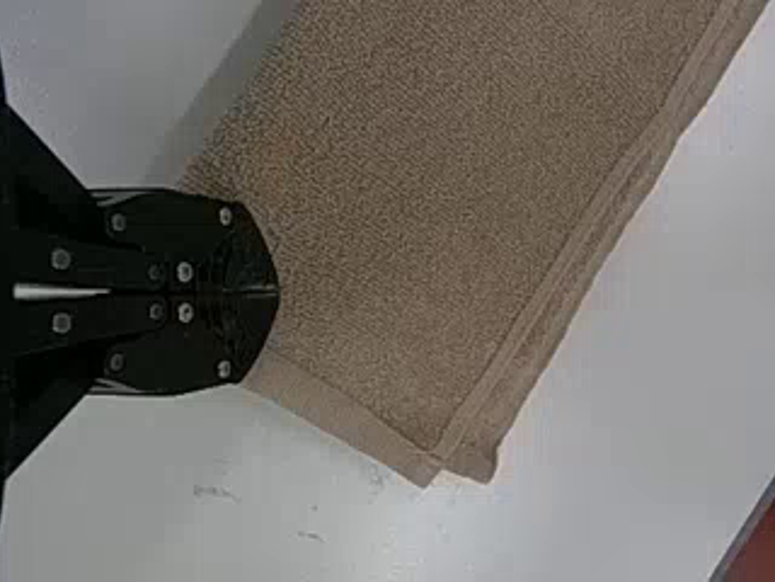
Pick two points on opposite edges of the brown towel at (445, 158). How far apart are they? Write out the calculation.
Physical size ≈ 16.3 cm
Edges: (266, 54), (606, 252)
Size in pixels = √((606 - 266)² + (252 - 54)²) = 393 px
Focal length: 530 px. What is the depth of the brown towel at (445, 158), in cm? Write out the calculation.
Distance from the camera = focal length · physical size / size in pixels = 530 · 16.3 / 393 = 22.0 cm
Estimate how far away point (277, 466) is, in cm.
22.2
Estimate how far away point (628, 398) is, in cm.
28.8
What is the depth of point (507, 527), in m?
0.275
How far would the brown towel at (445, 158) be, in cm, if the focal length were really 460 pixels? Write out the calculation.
Distance from the camera = focal length · physical size / size in pixels = 460 · 16.3 / 393 = 19.1 cm
